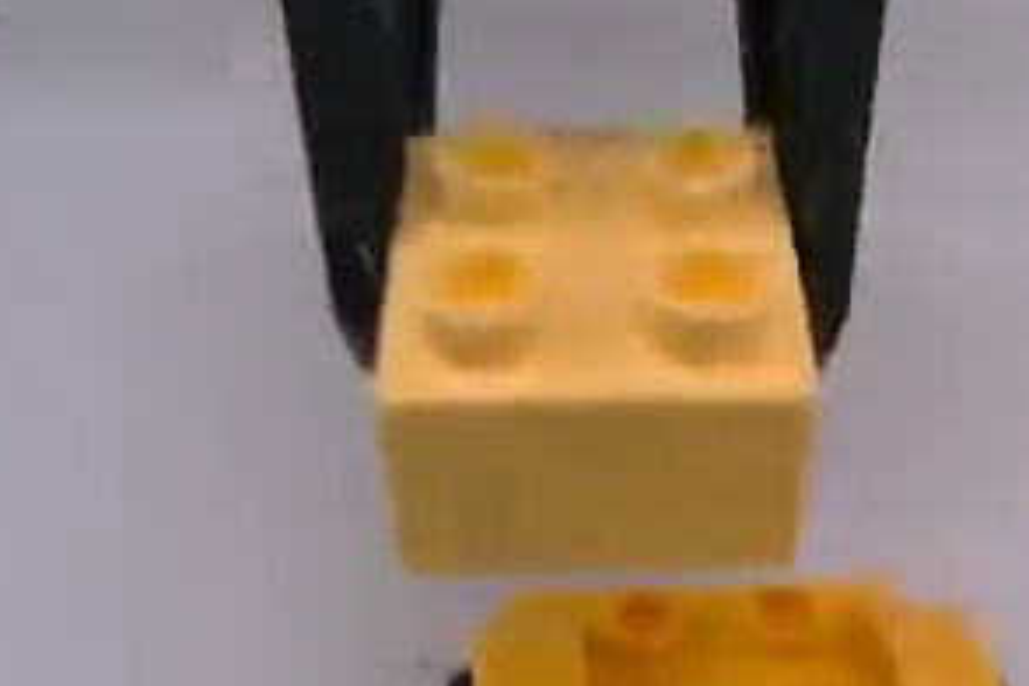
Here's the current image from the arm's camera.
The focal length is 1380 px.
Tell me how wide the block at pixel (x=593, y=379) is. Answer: 3.2 centimetres
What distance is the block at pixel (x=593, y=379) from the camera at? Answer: 10.0 centimetres
